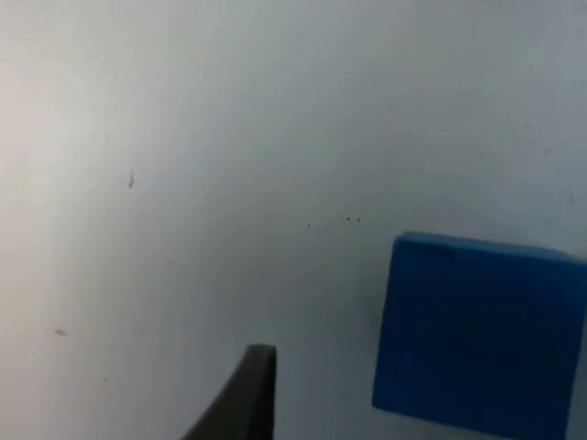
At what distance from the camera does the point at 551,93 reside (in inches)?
7.52

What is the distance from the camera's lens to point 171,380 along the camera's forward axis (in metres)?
0.233

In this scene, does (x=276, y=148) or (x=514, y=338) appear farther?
(x=276, y=148)

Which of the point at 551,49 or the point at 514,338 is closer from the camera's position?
the point at 514,338

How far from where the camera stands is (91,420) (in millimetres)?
244

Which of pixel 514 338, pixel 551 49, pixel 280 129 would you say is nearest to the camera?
pixel 514 338

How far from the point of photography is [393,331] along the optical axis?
0.513 feet

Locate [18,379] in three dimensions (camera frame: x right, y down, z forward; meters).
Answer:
(-0.123, 0.065, 0.254)

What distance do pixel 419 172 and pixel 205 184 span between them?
8.5 cm

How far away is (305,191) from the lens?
0.216m

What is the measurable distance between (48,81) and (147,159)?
6.0 centimetres

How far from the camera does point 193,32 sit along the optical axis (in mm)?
228

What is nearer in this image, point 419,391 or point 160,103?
point 419,391

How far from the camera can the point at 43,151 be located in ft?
0.816

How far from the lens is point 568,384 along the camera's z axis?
0.144 metres

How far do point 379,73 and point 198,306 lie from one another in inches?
4.55

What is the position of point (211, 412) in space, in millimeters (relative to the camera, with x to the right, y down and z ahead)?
(-12, 26, 83)

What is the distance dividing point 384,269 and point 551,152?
69 mm

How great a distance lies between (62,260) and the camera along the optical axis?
0.809 ft

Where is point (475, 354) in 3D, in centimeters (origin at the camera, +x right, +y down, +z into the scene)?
(4.9, 3.2, 15.0)

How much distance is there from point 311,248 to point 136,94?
0.099 m

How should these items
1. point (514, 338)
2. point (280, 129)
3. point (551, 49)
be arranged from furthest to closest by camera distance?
point (280, 129)
point (551, 49)
point (514, 338)

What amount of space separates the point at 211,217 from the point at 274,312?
0.151 ft
